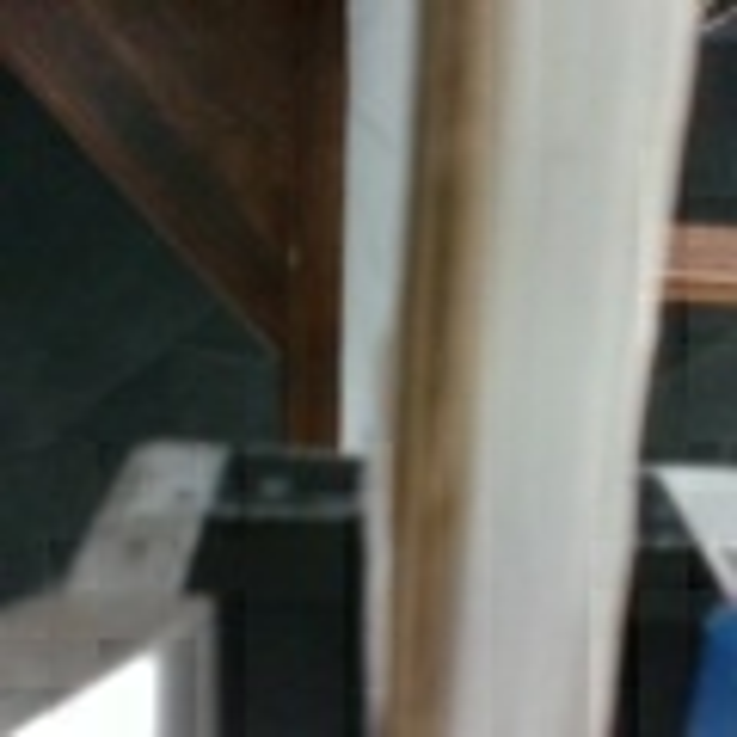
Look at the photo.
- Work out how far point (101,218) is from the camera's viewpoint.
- Close to 59.8 centimetres.
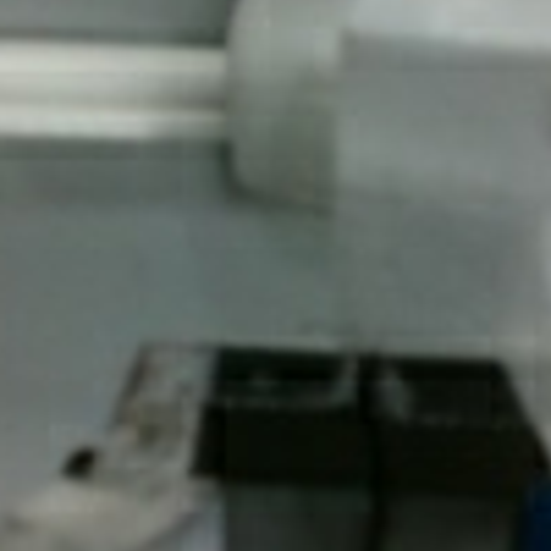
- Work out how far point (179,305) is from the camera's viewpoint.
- Close to 8.2 centimetres.
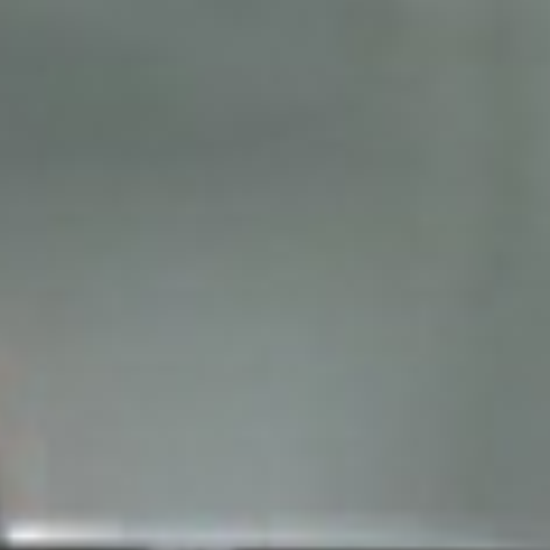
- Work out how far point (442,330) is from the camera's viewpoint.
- Close to 22.2 centimetres.
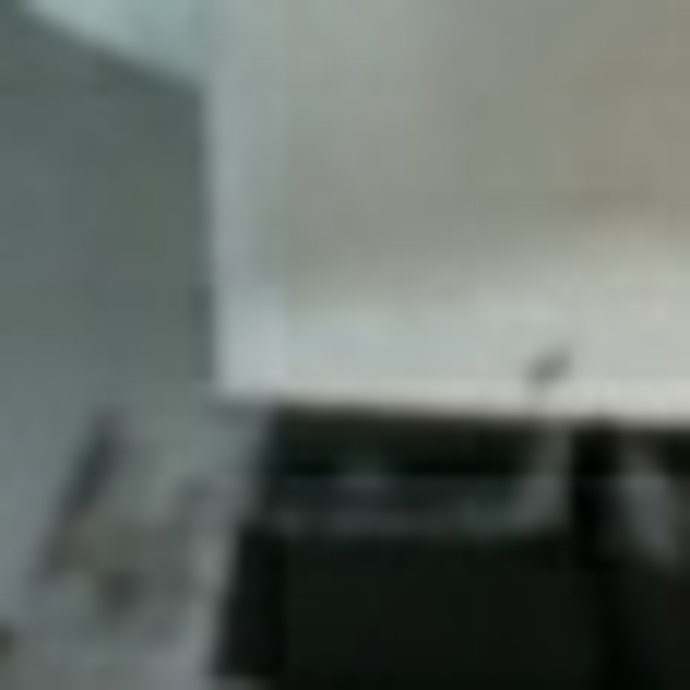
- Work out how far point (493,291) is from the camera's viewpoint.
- Close to 7.4 centimetres.
